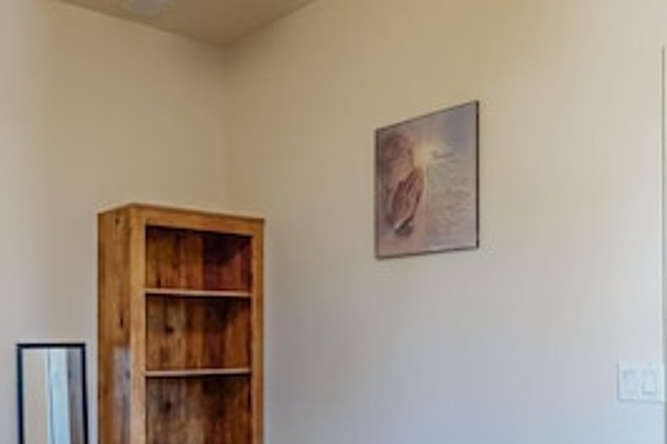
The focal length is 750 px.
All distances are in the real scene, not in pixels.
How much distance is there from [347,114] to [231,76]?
96cm

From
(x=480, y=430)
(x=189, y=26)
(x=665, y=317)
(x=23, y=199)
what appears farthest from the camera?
(x=189, y=26)

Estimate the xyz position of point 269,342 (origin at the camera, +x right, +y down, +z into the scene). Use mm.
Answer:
(-327, 604, 3676)

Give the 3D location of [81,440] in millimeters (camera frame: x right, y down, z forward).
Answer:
(-1181, 1016, 3300)

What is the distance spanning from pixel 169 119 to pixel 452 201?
1660 millimetres

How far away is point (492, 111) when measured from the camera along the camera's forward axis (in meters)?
2.89

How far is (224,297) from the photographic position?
12.0ft

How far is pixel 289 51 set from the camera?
3795mm

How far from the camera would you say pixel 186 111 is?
397cm

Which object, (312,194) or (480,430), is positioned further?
(312,194)

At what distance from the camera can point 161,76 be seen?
12.8ft

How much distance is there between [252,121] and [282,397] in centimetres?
143

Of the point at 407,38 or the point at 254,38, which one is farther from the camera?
the point at 254,38

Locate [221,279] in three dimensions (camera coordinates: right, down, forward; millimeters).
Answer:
(-580, 301, 3793)

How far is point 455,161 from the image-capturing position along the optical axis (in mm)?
2966

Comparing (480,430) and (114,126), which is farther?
(114,126)

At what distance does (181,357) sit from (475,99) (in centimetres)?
182

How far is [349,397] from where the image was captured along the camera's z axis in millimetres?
3258

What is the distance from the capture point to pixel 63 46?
3530 millimetres

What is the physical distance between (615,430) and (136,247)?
6.69ft

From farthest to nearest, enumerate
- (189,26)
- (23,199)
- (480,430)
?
(189,26) > (23,199) > (480,430)

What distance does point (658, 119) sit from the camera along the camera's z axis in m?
2.44

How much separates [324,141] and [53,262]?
136 centimetres
